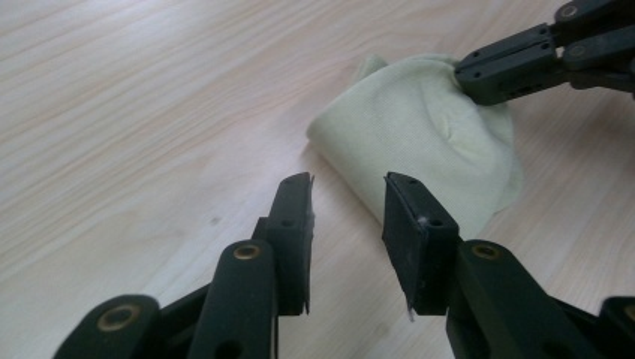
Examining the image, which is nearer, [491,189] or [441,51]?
[491,189]

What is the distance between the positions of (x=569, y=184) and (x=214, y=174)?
7.35 inches

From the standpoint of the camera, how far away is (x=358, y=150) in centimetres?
12.4

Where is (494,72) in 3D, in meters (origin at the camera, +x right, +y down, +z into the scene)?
(0.078, -0.047, 0.142)

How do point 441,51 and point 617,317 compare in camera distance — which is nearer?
point 617,317

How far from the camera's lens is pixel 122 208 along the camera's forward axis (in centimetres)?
13.9

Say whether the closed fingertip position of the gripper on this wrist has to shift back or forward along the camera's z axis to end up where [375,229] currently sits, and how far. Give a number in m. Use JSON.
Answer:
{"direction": "forward", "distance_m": 0.038}

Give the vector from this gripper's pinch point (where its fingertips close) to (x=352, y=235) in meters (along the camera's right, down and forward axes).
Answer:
(0.006, 0.018, 0.036)

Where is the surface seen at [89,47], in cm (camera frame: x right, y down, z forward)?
(-11.5, -6.7, 16.2)

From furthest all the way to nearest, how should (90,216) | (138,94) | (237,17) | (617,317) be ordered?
(237,17) → (138,94) → (90,216) → (617,317)

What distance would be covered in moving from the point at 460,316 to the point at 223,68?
15.5cm

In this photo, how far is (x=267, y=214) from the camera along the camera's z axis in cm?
14.7

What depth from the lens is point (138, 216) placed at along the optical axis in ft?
0.46

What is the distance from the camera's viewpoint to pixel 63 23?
16.4cm

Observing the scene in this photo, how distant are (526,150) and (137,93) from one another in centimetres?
20.7

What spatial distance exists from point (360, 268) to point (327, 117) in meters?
0.07

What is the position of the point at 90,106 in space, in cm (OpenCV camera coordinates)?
(-10.7, -3.4, 15.2)

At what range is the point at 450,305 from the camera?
7.6 centimetres

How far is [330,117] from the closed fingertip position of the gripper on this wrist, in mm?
32

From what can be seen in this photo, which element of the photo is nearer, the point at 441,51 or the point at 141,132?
the point at 141,132

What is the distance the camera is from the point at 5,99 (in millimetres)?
147

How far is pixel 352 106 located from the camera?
0.12m

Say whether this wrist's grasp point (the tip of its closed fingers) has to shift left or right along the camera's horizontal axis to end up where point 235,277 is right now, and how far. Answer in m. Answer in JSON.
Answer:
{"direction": "left", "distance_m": 0.025}

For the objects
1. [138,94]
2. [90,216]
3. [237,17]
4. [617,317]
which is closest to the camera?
[617,317]

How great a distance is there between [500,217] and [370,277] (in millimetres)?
75

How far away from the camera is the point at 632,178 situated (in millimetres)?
183

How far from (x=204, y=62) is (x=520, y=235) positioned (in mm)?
183
